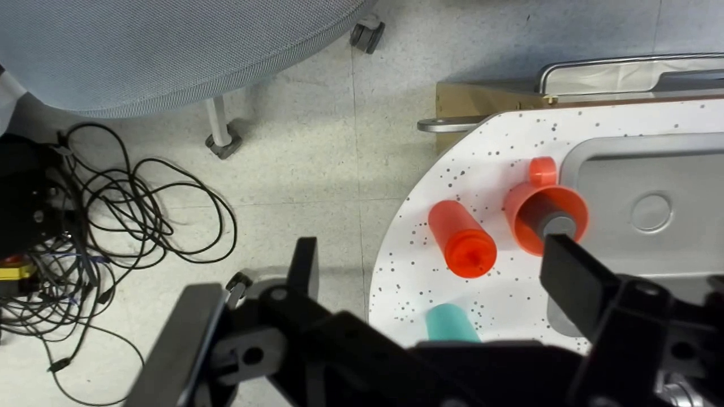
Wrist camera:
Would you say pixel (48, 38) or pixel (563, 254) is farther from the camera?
pixel (48, 38)

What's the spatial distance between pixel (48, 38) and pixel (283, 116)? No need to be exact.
~49 cm

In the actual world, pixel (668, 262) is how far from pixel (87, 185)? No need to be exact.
~108 cm

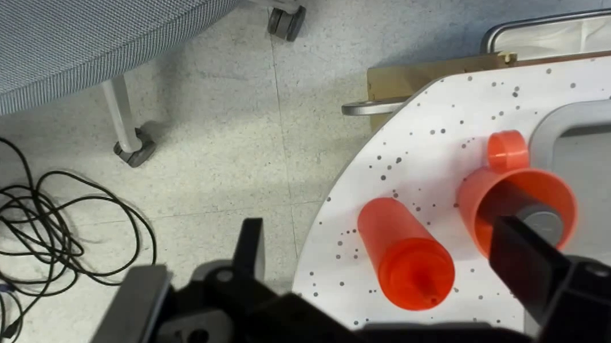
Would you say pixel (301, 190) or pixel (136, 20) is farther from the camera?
pixel (301, 190)

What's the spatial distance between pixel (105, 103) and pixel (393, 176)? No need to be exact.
~72 cm

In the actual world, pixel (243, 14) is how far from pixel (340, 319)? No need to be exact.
~64 cm

